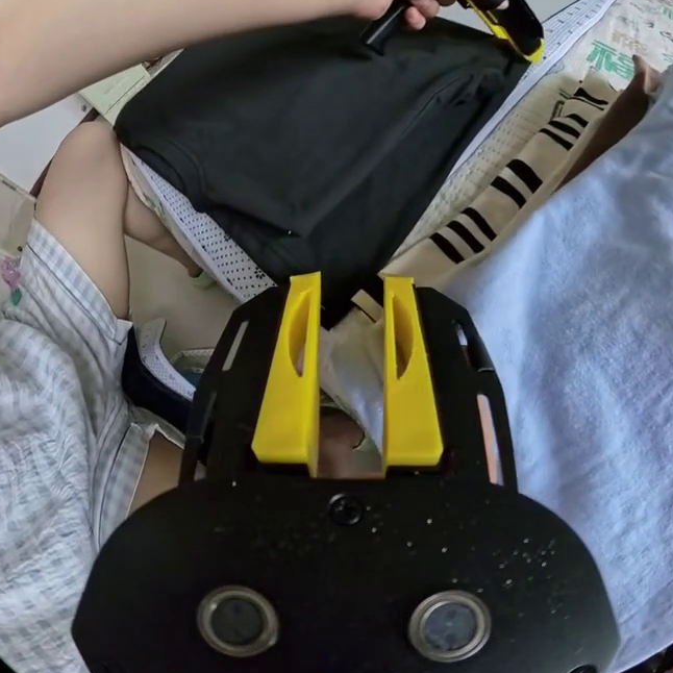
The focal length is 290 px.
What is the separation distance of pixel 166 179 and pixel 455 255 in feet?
1.51

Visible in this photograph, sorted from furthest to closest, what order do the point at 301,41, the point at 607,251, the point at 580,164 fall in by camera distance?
the point at 301,41 > the point at 580,164 > the point at 607,251

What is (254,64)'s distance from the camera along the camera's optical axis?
367mm

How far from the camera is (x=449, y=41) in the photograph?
278 mm

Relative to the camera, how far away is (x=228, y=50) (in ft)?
1.32

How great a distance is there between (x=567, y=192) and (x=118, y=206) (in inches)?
32.96

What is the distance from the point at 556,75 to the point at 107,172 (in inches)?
37.96

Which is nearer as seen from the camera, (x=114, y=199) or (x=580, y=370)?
(x=580, y=370)

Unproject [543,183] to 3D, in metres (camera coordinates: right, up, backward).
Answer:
(0.248, 0.171, -0.264)

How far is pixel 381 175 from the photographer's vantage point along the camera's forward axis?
11.53 inches

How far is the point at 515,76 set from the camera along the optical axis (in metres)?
0.28

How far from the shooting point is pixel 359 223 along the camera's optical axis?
0.30 meters

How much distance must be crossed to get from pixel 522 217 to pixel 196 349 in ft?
3.63

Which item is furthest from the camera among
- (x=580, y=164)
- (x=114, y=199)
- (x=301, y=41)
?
(x=114, y=199)

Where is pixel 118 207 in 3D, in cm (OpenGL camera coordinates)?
(-53.4, 28.5, -54.9)

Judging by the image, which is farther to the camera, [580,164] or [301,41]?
[301,41]

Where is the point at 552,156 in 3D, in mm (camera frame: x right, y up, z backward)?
(275, 213, -260)

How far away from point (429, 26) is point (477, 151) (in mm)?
273

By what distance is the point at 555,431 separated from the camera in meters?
0.17

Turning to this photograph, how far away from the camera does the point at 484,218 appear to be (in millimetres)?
286

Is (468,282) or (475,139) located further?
(475,139)

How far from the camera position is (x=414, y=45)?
0.940ft
